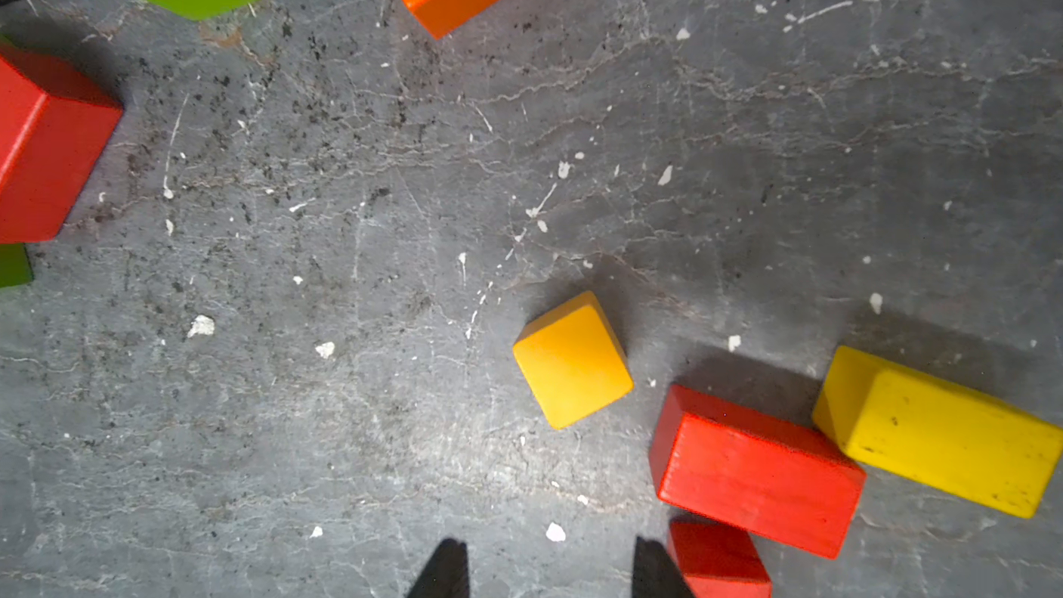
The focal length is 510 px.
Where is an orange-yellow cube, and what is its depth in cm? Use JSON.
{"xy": [571, 360], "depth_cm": 16.1}
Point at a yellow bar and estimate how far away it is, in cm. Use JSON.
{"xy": [940, 430], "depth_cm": 15.5}
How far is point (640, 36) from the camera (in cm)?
17.6
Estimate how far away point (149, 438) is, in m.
0.21
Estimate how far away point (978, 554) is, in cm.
18.6
